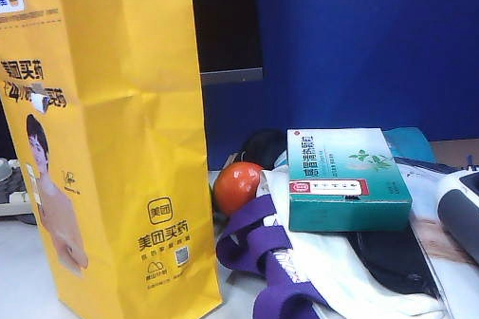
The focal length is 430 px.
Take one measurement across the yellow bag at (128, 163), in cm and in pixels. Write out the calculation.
True size ≈ 15.9 cm
Edge pixels: (24, 175), (205, 156)
Size in the image = √((205 − 24)² + (175 − 156)²) = 182 px
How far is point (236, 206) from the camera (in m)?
0.519
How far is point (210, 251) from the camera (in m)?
0.369
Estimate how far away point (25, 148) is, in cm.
35.0
